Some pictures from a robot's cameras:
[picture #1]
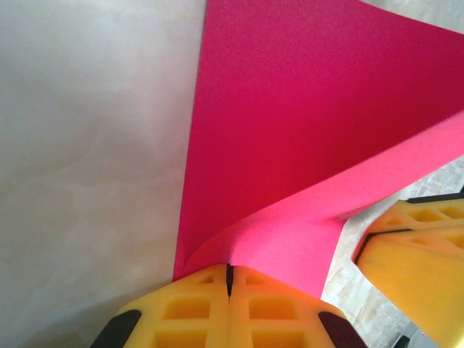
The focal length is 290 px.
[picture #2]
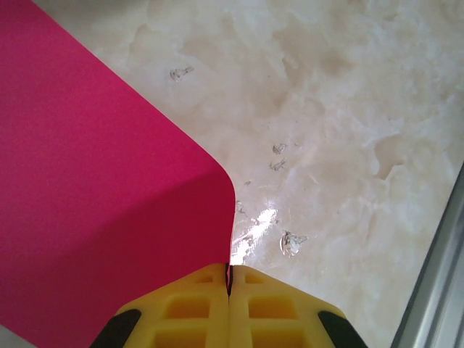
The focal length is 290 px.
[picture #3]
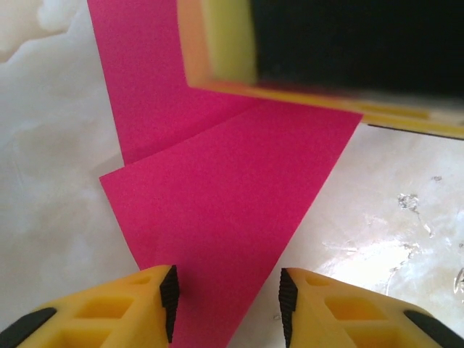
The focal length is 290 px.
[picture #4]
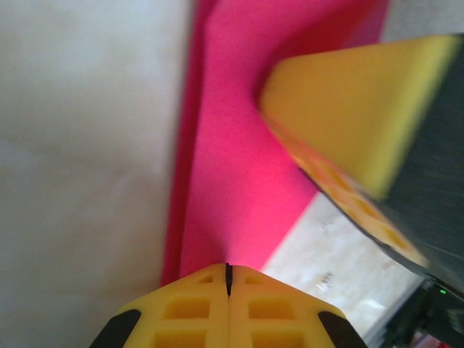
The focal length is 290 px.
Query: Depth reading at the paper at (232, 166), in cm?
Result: About 8.6 centimeters.
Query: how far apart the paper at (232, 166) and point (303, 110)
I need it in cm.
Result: Just about 2.7 centimeters.
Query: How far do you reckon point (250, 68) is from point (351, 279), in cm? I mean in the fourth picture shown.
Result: About 16.2 centimeters apart.
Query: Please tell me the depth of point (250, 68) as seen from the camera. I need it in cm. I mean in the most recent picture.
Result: That's 7.9 centimeters.
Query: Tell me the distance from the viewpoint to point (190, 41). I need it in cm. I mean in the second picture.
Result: I'd say 16.0 centimeters.
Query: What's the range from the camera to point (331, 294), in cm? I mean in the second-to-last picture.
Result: It's 7.2 centimeters away.
